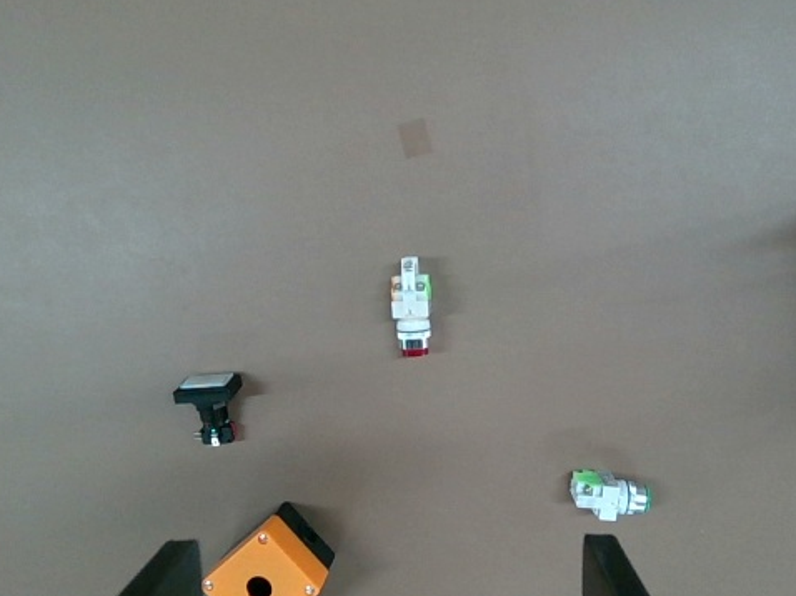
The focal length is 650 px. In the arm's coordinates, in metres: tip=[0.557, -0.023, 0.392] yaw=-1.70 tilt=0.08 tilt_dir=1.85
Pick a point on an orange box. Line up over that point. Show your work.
Orange box: at (273, 571)
Going straight down, the gripper lands at: (458, 325)
Error right in the image ~ -0.151 m
Error up in the image ~ -0.194 m
Image right, in the arm's axes = (cos(yaw), sin(yaw)) = (cos(-1.70), sin(-1.70)) = (-0.129, -0.992)
Image up, in the arm's axes = (-sin(yaw), cos(yaw)) = (0.992, -0.129)
Move = error right * image right + error up * image up = -0.151 * (-0.129, -0.992) + (-0.194) * (0.992, -0.129) = (-0.173, 0.175) m
Goal = tip + move = (0.557, -0.023) + (-0.173, 0.175) = (0.384, 0.152) m
Distance to move = sqrt((-0.173)**2 + 0.175**2) = 0.246 m
Lined up to begin with (within 0.02 m)? 0.246 >= 0.02, so no
